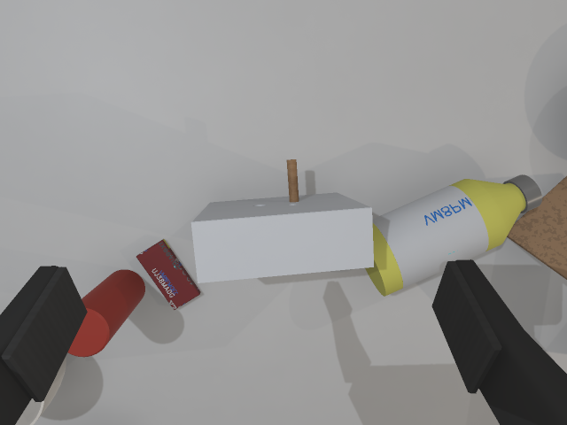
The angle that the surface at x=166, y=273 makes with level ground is 0 degrees.
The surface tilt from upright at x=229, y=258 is 90 degrees.
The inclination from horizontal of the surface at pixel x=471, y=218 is 18 degrees.
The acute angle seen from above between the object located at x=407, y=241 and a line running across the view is 23 degrees.
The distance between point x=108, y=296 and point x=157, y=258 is 6 centimetres.
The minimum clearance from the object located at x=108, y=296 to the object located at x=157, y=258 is 1 centimetre.
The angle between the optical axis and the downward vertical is 10 degrees.
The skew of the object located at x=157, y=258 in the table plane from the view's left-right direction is 59 degrees.
